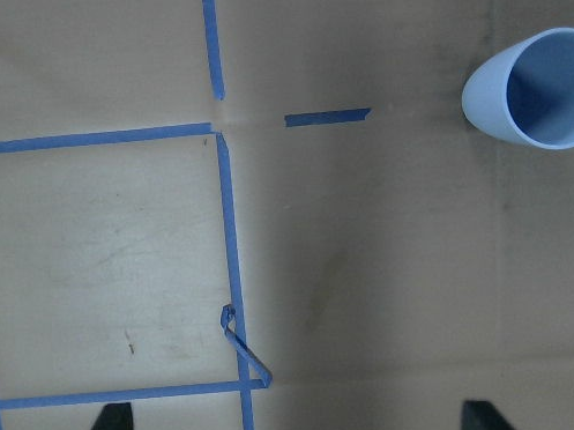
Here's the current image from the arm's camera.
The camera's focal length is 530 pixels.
Would you say the surface at (569, 283) sits under 10 inches away from the camera? -> No.
Camera-to-surface at (542, 86) range (inches)? Just the number. -> 17.1
Estimate the real-world distance between the surface at (569, 283) and the surface at (118, 140). Give it in inches. Just the number. -> 16.6
Please give distance of the surface at (161, 106) from the surface at (338, 237). Give it in inches. Just the number. -> 7.6
Let me know the depth of the surface at (338, 237). Give it in inches. Just the number. -> 18.9
What is the depth value of the surface at (118, 140) (inches)? Just the number. -> 18.0
Estimate the distance from the camera to the surface at (106, 88). Give it in inches. Just the number. -> 17.7
